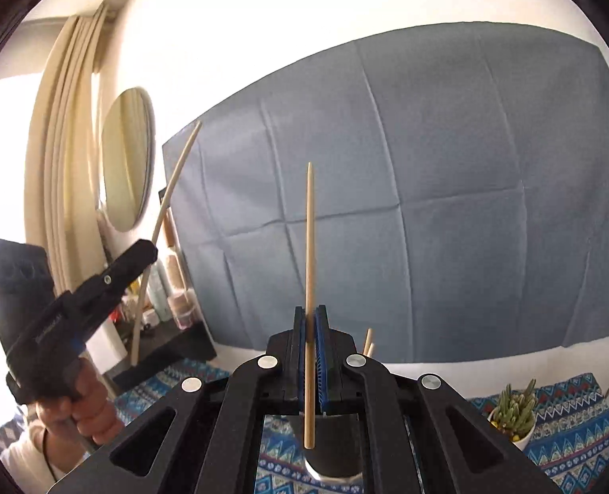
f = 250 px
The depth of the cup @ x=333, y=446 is 19.2 cm.
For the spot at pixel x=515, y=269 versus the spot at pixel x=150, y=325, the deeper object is the spot at pixel x=150, y=325.
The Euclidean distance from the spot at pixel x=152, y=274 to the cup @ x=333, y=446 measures 76.8 cm.
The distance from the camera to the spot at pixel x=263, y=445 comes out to 29.4 cm.
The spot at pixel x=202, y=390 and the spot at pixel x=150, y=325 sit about 81.8 cm from each other.
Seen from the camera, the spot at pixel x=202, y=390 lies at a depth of 6.2 cm.
